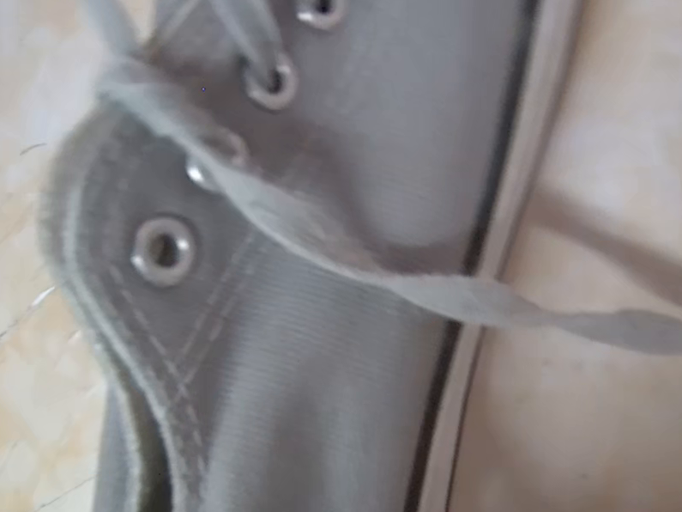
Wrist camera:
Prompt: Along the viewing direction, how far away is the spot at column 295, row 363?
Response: ~9.3 centimetres.

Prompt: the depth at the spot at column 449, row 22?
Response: ~11.0 centimetres.

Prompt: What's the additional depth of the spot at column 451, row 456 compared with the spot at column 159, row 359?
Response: ~4.4 centimetres.

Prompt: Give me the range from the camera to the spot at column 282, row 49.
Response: ~9.7 centimetres.

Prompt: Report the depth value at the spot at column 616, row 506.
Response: ~11.2 centimetres.

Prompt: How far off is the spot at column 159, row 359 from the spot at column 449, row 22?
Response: ~7.5 centimetres.

